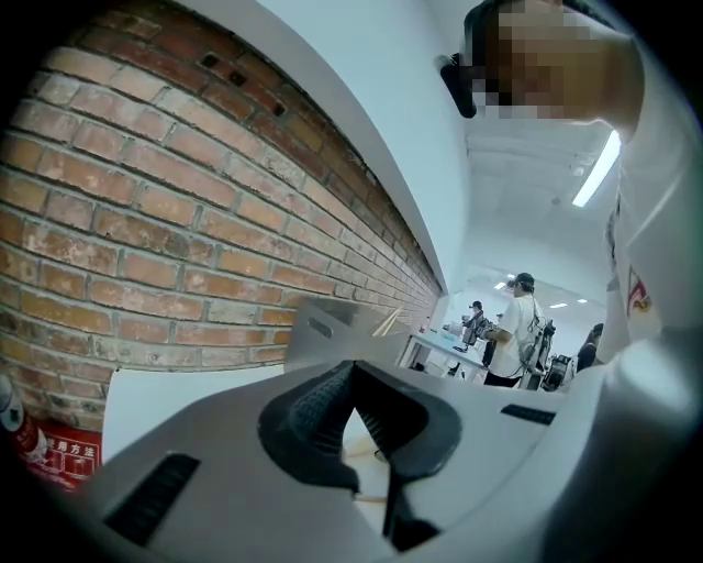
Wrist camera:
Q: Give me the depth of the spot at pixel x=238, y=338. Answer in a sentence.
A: The spot at pixel x=238, y=338 is at a depth of 0.350 meters.
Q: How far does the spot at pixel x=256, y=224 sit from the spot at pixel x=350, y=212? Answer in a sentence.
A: The straight-line distance between the spot at pixel x=350, y=212 and the spot at pixel x=256, y=224 is 0.309 meters.
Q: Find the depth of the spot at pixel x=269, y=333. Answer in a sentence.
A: Looking through the camera, the spot at pixel x=269, y=333 is about 0.418 meters away.
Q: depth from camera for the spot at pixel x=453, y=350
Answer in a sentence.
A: The estimated depth of the spot at pixel x=453, y=350 from the camera is 1.581 meters.
